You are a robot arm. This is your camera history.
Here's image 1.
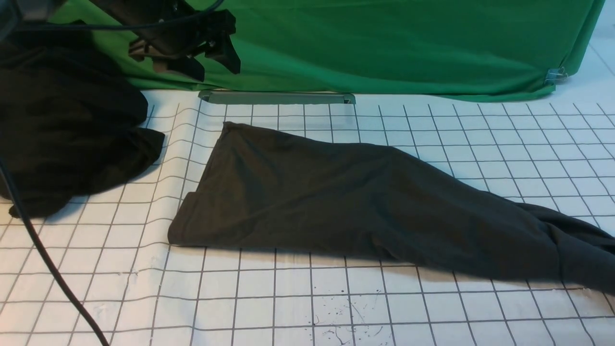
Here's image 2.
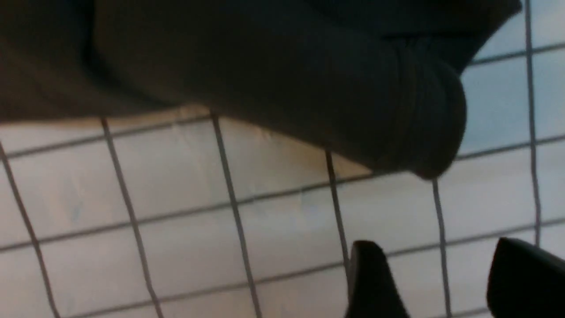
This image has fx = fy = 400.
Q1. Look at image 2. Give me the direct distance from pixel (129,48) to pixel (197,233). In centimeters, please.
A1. Approximately 8.8 cm

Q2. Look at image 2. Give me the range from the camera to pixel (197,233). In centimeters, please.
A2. Approximately 18.9 cm

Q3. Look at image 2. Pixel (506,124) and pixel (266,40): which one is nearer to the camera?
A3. Pixel (266,40)

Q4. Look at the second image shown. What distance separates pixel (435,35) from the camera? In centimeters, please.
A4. Approximately 16.9 cm

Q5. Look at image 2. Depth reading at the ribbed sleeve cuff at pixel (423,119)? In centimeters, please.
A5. Approximately 14.7 cm

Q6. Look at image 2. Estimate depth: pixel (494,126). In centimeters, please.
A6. Approximately 18.4 cm

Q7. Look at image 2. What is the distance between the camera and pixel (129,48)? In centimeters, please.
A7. Approximately 13.9 cm

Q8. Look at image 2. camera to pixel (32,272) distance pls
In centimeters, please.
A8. Approximately 19.0 cm

